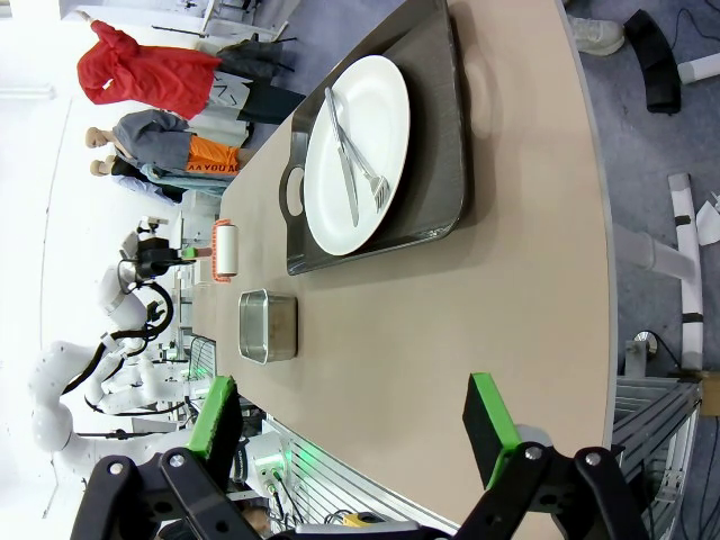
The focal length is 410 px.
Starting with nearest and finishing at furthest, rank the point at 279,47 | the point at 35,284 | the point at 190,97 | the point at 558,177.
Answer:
the point at 558,177 < the point at 190,97 < the point at 279,47 < the point at 35,284

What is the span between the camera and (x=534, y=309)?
28.8 cm

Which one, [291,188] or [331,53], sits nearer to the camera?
[291,188]

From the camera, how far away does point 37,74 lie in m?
3.090

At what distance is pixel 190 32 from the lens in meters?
3.081

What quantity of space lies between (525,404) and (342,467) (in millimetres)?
627

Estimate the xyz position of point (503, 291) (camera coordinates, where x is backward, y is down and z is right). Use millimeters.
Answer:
(-315, 12, 115)

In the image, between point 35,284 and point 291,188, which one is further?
point 35,284

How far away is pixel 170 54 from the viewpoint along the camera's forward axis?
1.859 metres

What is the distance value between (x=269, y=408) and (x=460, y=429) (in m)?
0.521

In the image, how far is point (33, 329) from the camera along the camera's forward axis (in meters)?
3.675

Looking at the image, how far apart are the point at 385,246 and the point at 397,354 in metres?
0.117

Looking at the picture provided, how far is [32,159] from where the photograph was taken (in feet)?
11.759

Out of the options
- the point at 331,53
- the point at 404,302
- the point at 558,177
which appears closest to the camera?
the point at 558,177

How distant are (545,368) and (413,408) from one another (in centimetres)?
16.5

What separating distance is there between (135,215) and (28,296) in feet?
5.615

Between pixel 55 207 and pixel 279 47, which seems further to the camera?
pixel 55 207

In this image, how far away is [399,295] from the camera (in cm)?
43.3

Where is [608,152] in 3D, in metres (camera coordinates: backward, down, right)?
(-1.034, -0.378, 0.745)

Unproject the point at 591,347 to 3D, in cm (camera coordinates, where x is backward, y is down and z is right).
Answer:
(-24.4, 4.7, 15.6)

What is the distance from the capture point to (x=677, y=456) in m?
0.660

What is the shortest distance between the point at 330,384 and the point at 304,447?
1.678 ft

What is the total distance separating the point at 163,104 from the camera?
6.820 feet
